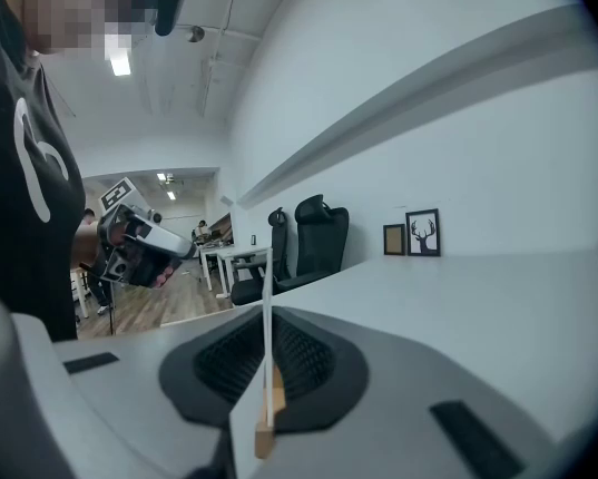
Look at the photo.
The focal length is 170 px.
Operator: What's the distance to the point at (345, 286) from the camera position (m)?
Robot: Roughly 0.538 meters from the viewpoint.
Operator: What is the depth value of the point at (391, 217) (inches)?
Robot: About 31.5 inches from the camera.
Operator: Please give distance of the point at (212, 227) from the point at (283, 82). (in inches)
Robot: I'd say 164.1 inches.
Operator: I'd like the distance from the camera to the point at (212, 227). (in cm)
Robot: Maybe 433.0 centimeters.
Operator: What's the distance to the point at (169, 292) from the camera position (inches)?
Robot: Estimated at 100.1 inches.
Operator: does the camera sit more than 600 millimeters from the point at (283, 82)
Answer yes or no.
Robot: Yes
